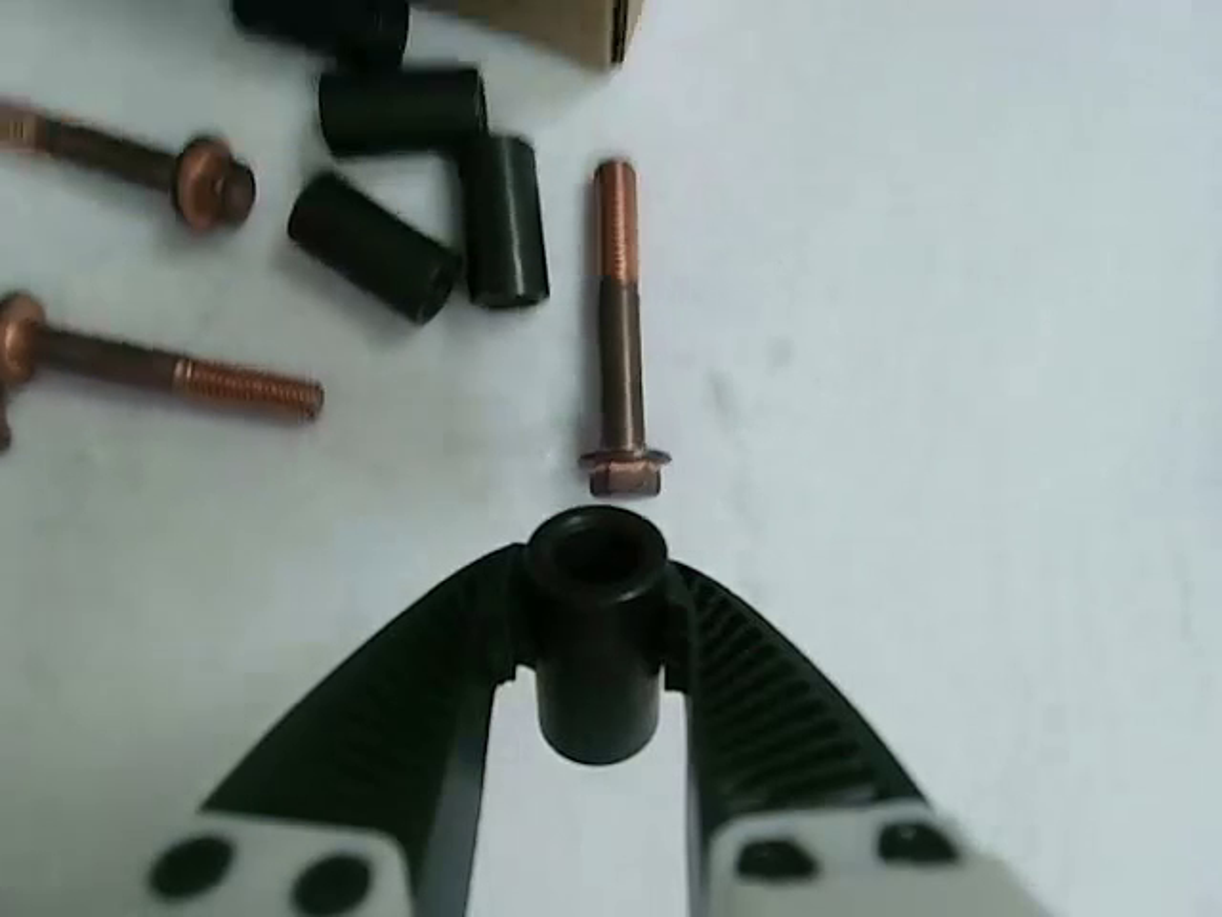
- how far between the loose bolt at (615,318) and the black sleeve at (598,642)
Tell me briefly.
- That's roughly 9.4 centimeters.
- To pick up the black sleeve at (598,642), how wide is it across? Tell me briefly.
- It measures about 2.0 centimeters.
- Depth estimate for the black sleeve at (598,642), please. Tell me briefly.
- 11.6 centimeters or so.
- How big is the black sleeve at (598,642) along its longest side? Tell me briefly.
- It measures roughly 3.9 centimeters.
